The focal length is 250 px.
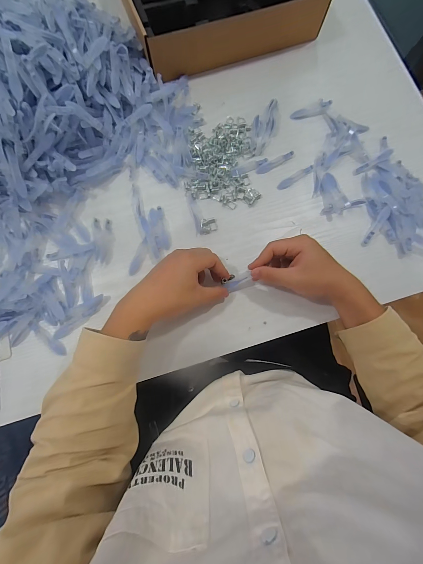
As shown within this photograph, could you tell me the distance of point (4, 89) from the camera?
1.185 ft

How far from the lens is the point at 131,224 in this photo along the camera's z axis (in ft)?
1.442

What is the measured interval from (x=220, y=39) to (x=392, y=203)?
1.418ft

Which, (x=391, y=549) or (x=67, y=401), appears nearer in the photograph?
(x=391, y=549)

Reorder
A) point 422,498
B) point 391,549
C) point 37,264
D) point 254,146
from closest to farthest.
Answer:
1. point 391,549
2. point 422,498
3. point 37,264
4. point 254,146

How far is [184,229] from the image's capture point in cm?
44.3

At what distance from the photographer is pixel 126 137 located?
460 millimetres

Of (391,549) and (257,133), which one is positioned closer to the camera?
(391,549)

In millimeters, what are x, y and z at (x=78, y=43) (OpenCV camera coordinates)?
(-214, -384, 410)

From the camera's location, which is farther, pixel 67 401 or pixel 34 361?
pixel 34 361

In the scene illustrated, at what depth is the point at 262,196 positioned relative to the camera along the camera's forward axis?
45.4 centimetres

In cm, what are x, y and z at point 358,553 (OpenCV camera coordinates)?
(11.4, 21.0, 19.6)

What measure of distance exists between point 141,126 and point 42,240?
0.268m

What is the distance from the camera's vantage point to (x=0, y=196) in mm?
418

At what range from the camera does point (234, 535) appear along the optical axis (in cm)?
24.9

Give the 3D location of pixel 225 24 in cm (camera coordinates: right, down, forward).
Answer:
(2.5, -46.2, 45.7)

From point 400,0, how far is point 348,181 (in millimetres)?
1383

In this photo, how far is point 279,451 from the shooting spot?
1.053ft

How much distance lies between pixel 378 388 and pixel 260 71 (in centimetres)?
60.9

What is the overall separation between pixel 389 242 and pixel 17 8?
2.262ft

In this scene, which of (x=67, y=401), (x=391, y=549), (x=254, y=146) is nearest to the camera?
(x=391, y=549)

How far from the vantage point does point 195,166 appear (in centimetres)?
45.4

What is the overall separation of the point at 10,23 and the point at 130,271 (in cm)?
39.9
